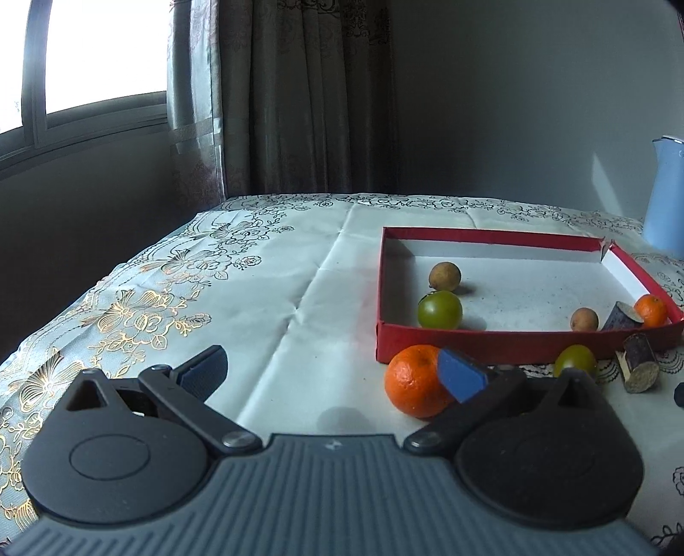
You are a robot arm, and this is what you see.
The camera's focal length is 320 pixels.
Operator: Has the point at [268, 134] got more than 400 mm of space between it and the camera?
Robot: Yes.
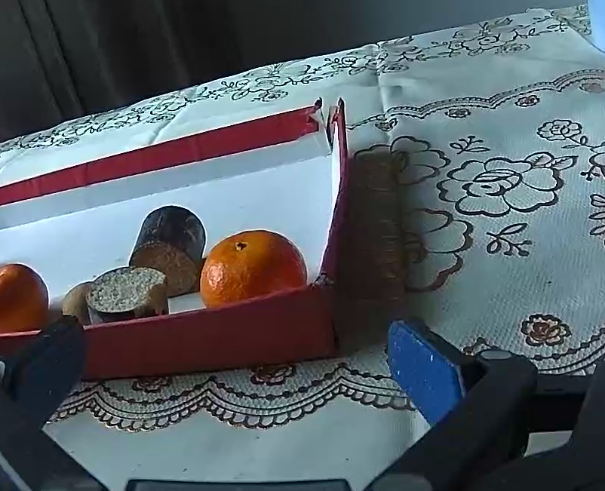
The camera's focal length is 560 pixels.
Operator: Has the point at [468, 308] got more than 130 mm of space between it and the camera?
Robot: Yes.
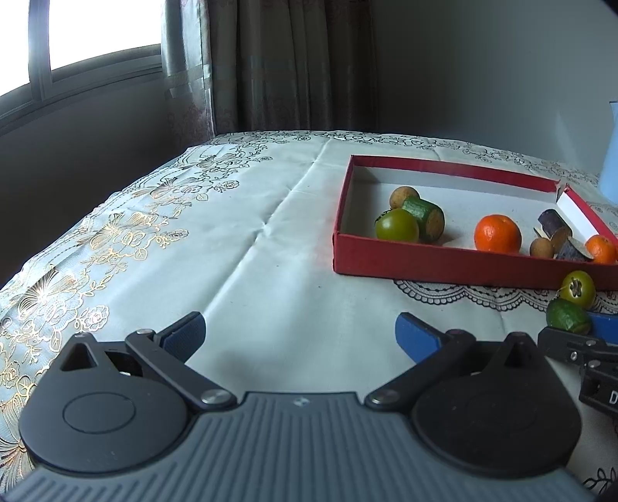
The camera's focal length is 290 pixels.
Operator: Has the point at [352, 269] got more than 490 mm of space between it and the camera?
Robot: No.
